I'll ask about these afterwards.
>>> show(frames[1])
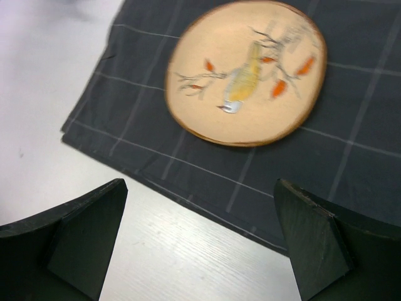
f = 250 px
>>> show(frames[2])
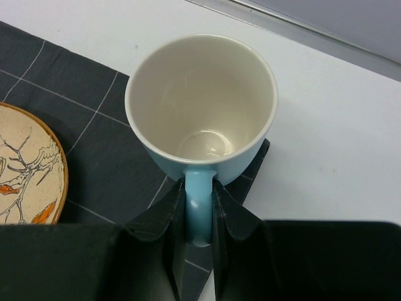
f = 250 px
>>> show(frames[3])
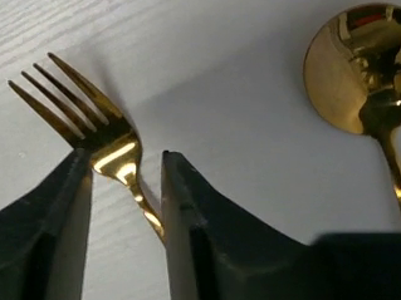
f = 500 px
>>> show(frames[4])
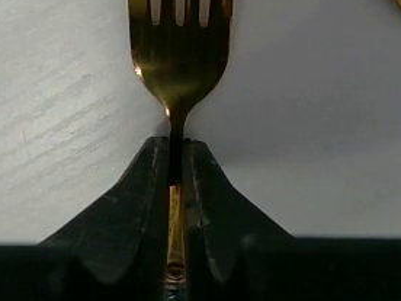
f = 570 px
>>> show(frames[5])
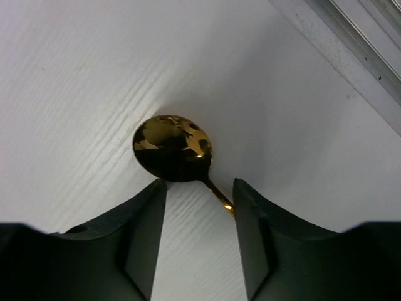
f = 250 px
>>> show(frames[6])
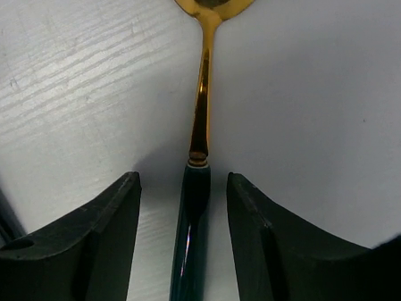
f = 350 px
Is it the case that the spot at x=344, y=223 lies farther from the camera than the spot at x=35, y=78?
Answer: yep
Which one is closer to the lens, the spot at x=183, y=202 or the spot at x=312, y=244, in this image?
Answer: the spot at x=312, y=244
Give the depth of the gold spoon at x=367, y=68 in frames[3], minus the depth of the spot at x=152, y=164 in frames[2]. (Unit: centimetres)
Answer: -7.7 centimetres
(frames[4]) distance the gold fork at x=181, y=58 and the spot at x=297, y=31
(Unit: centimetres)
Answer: about 2.8 centimetres
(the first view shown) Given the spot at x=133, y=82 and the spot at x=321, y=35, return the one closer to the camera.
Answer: the spot at x=321, y=35
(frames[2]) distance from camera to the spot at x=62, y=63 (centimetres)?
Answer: about 27.3 centimetres
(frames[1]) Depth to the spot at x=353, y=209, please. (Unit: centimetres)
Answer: about 26.1 centimetres
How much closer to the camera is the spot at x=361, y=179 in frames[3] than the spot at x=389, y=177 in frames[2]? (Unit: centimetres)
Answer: 5.3 centimetres
